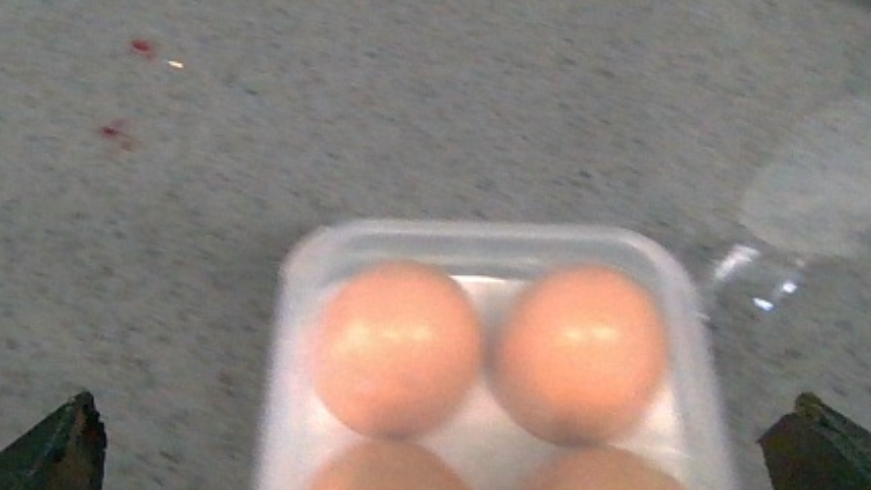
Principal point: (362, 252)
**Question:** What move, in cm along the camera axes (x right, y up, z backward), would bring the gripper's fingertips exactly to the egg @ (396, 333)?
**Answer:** [-0.1, 0.4, -8.2]

